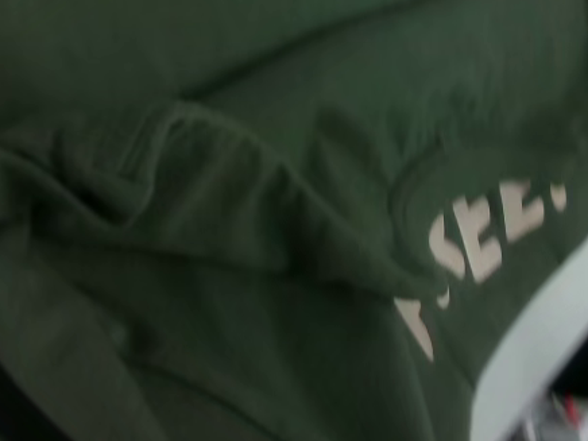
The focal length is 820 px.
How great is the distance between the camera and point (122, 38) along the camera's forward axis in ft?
0.786

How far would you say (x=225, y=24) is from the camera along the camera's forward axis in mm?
273

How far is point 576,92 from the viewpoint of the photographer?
51.2 cm

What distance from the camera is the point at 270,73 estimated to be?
0.293m

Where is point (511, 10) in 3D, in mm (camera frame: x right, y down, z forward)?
(115, -112, 439)

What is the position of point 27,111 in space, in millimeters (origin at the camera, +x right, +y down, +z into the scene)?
(-70, -29, 214)

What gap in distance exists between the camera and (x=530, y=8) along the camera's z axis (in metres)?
0.461

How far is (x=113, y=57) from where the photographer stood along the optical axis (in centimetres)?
23.7

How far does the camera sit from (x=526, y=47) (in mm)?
456

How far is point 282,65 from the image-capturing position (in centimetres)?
29.9

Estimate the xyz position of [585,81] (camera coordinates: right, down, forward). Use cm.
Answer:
(18.3, -8.7, 52.4)

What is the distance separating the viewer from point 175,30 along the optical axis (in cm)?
25.6

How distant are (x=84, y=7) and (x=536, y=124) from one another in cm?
31.6

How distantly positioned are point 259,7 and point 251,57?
0.018 m
